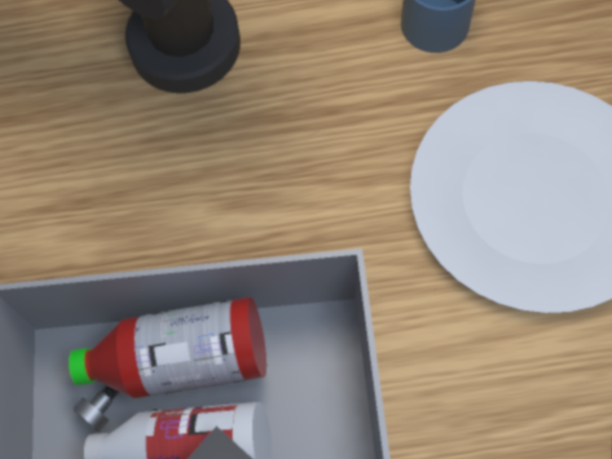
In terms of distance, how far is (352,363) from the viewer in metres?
0.85

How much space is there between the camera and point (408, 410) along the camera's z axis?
2.734 ft

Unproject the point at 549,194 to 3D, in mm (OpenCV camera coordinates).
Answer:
(222, -32, 896)

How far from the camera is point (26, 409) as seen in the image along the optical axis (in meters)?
0.82

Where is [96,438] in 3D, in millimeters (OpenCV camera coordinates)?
(-168, 168, 770)

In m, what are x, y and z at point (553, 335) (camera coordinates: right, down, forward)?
(0.212, 0.091, 0.853)

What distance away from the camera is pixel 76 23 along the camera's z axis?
0.99 m

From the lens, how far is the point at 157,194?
914mm

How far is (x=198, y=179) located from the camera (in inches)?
36.15

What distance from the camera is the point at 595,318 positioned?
858 millimetres

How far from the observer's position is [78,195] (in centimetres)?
91.6

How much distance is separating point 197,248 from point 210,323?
0.14m

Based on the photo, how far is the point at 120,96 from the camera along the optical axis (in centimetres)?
95.4
